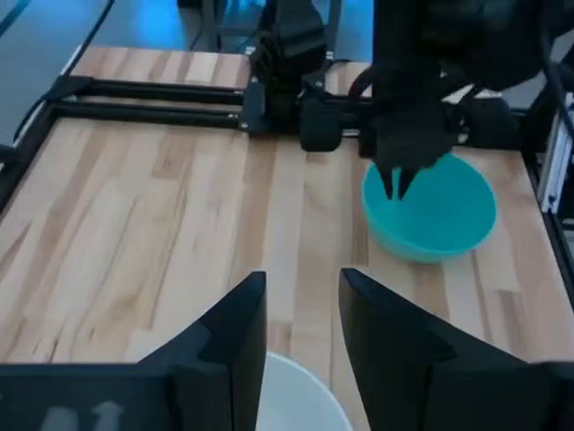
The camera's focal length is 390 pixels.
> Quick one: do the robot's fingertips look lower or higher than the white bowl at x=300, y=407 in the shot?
higher
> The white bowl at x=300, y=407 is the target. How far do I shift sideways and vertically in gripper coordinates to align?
1.4 centimeters right, 15.9 centimeters down
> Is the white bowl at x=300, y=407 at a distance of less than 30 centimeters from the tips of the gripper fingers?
yes
